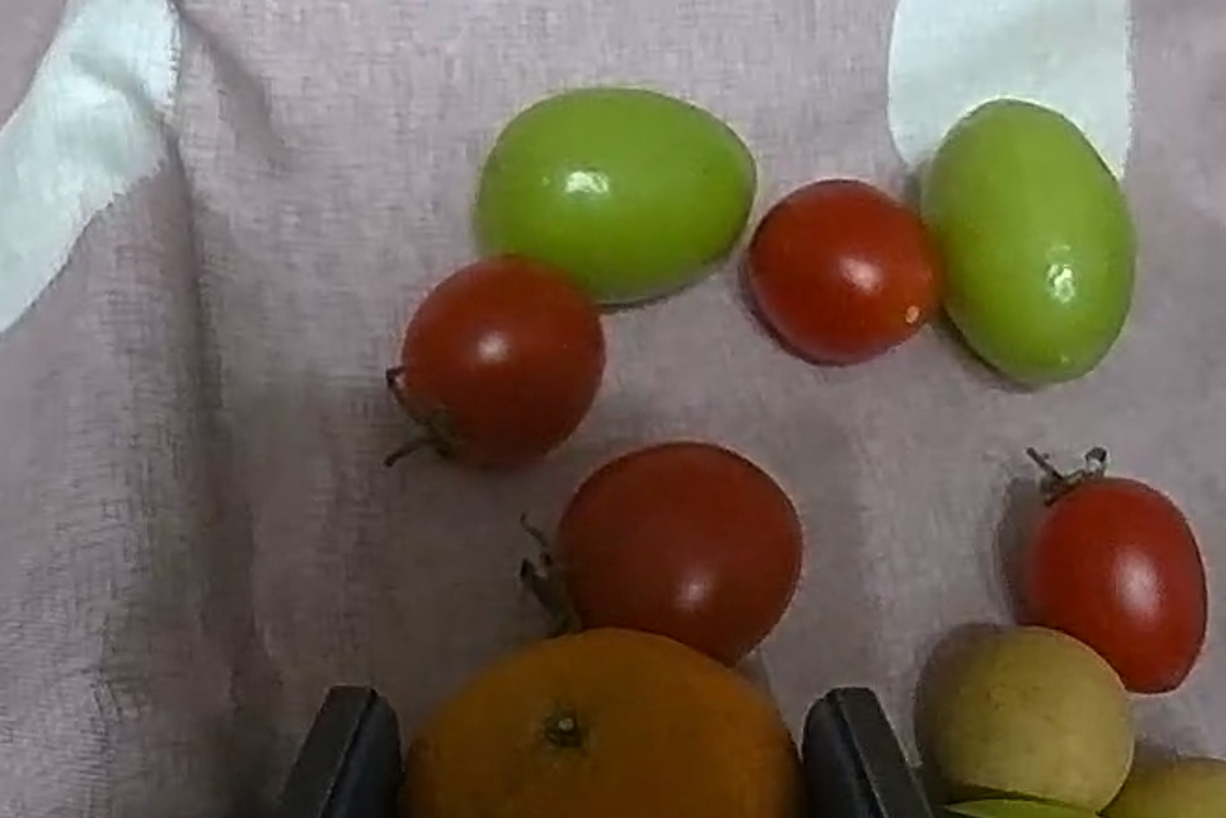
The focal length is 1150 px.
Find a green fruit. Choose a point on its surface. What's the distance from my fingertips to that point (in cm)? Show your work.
Where the fingertips would meet: at (606, 721), depth ≈ 13.1 cm
Green fruit: at (612, 187), depth ≈ 16.4 cm
Ahead = object depth − fingertip depth = 16.4 − 13.1 = 3.3 cm
Right of the fingertips ≈ 0.1 cm
Down from the fingertips ≈ -6.9 cm
Total distance = √(ahead² + right² + down²) = √(3.3² + 0.1² + (-6.9)²) = 7.6 cm
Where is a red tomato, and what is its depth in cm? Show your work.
Position in the image: (839, 254)
Edges: (801, 188), (883, 351)
Span in the image = √((883 − 801)² + (351 − 188)²) = 182 px
Real span ≈ 2.8 cm
Depth = focal length × real span / span in the image = 1150 × 2.8 / 182 = 17.7 cm
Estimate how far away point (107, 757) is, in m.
0.103
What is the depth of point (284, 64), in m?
0.177
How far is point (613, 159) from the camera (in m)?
0.164
